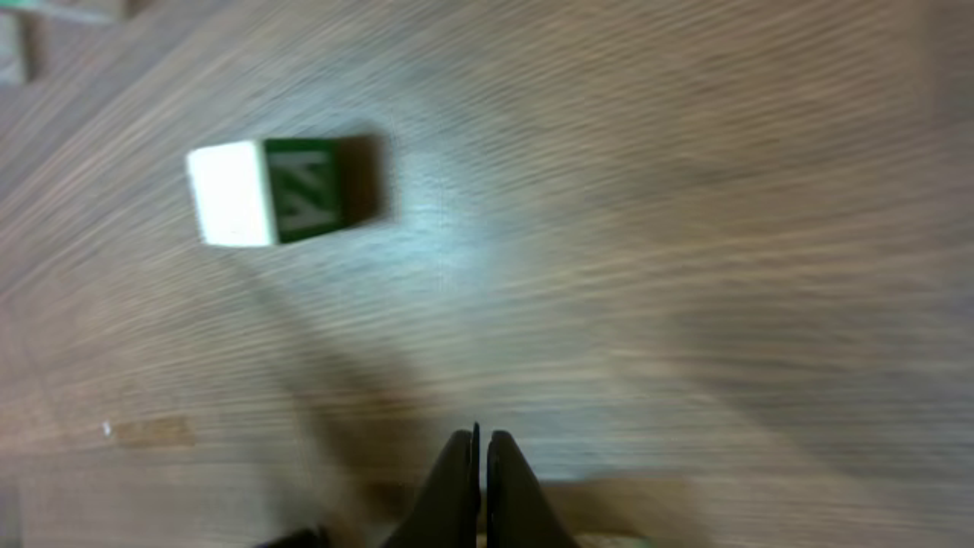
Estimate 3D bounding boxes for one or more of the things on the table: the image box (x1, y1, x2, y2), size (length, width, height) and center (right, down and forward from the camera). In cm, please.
green and white cube: [187, 139, 344, 247]; [3.2, 2.9, 3.0]; [-6.6, -2.6, 15.3] cm

